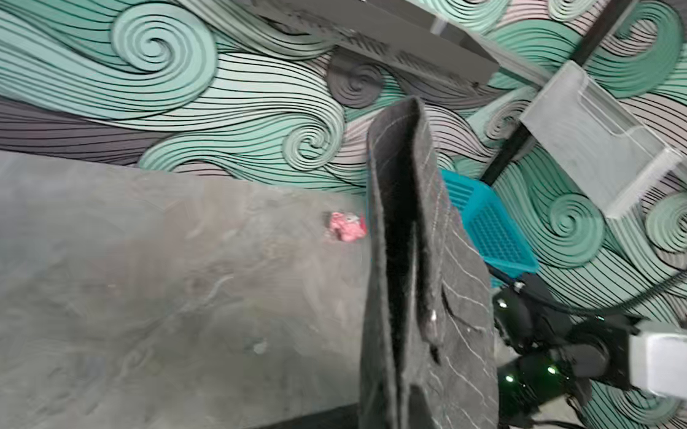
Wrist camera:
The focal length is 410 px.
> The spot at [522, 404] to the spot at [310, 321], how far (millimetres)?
Just about 297 mm.
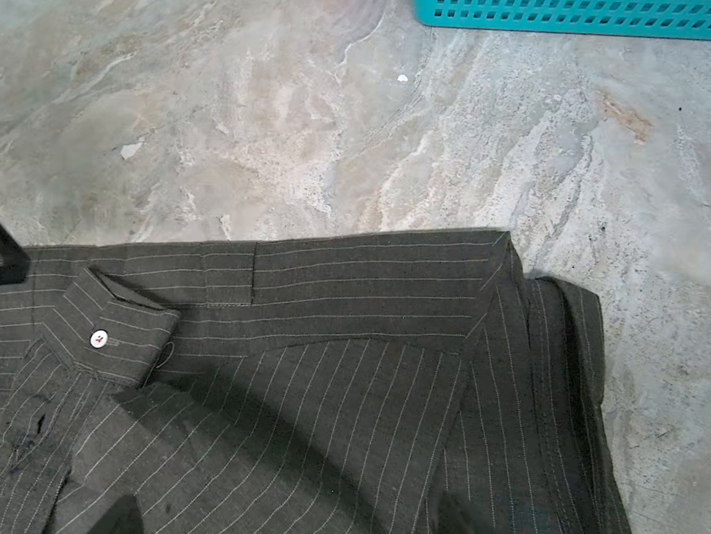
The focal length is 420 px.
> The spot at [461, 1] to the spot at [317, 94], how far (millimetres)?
Just about 132 mm.
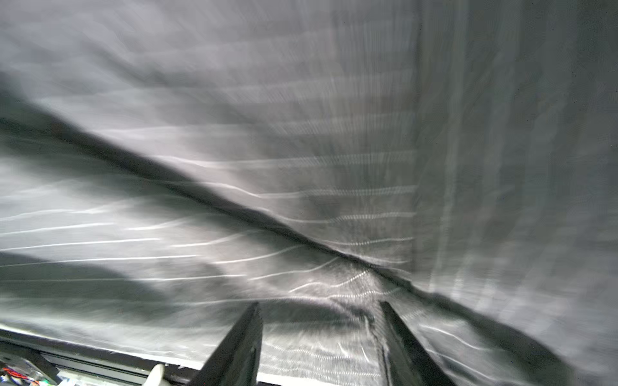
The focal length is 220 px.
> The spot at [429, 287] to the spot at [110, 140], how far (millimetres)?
Just about 151 mm.
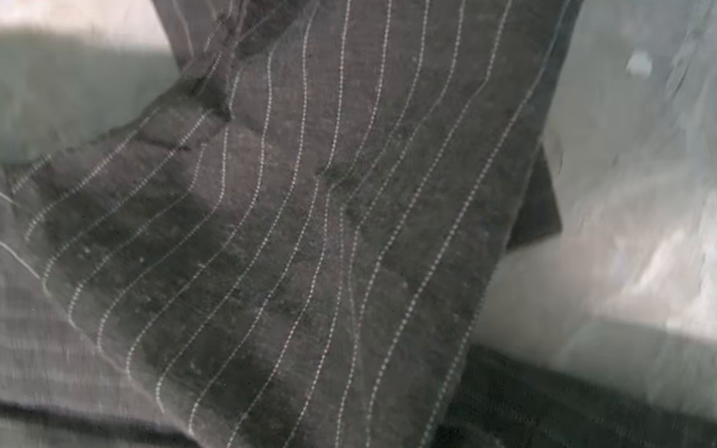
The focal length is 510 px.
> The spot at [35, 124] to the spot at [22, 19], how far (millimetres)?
Just about 40 mm.
